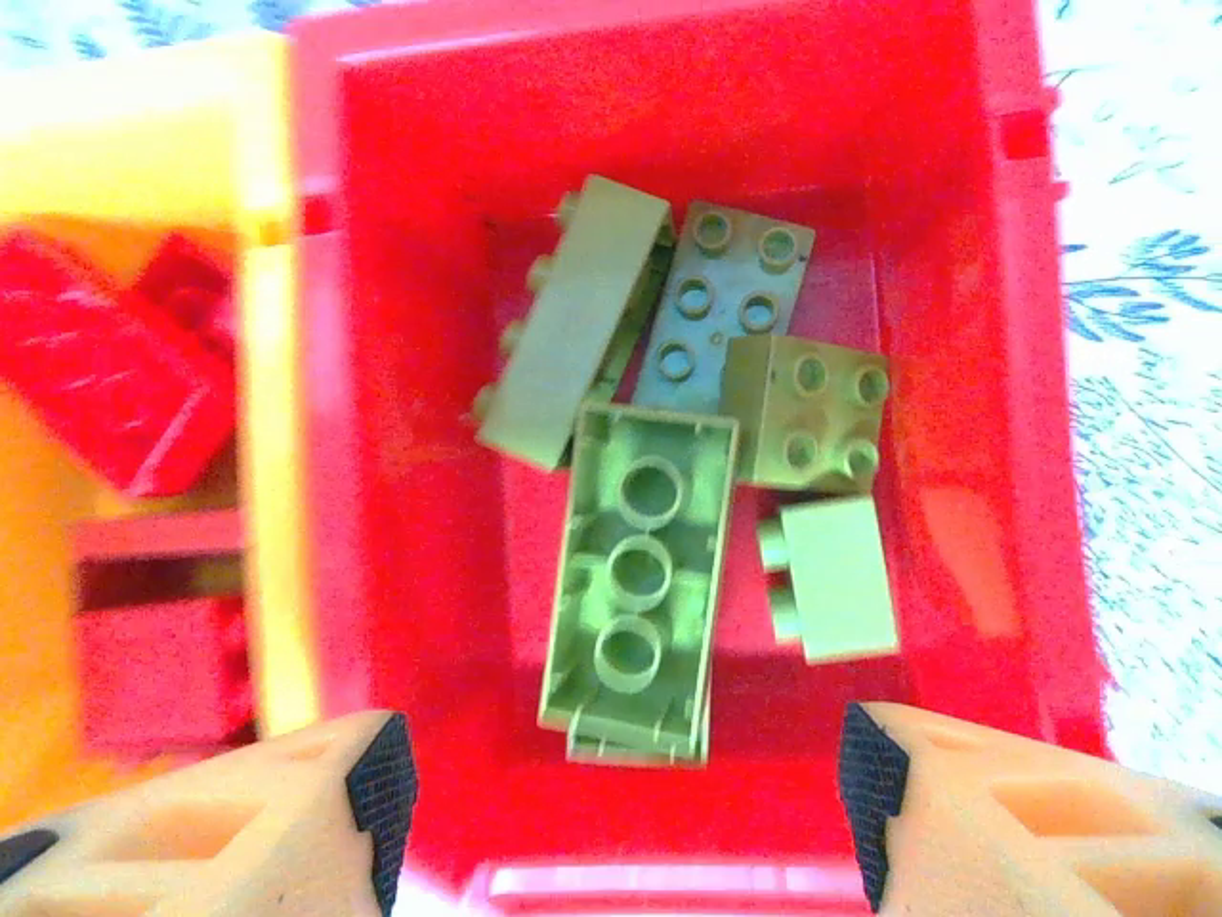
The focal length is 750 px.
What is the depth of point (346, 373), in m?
0.124
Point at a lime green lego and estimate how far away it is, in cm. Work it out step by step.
Location: (804, 400)
Edge pixels: (721, 403), (879, 426)
Apparent span = sqrt((879 - 721)**2 + (426 - 403)**2) = 160 px
Physical span ~ 3.5 cm
Depth = focal length * physical span / apparent span = 750 * 3.5 / 160 = 16.4 cm
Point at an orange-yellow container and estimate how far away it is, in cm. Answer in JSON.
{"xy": [125, 151], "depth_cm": 14.5}
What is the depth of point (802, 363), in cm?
15.8
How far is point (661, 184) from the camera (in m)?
0.178
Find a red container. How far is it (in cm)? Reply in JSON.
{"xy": [884, 125], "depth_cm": 15.1}
